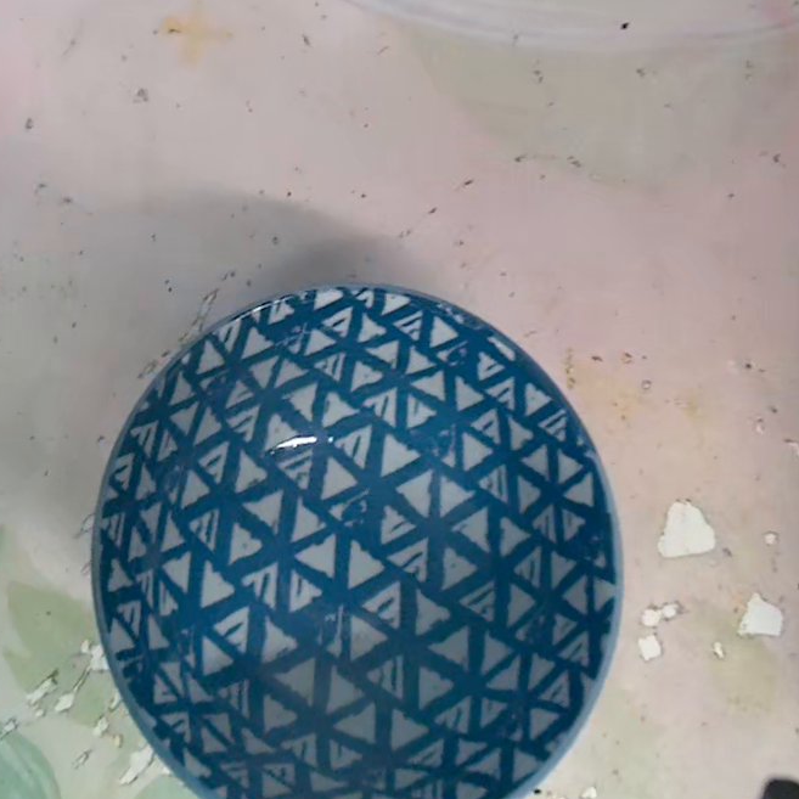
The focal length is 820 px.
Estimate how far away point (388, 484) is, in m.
0.232
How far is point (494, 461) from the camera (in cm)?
21.9
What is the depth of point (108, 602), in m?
0.175
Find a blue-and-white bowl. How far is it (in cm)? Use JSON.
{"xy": [360, 551], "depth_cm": 22.8}
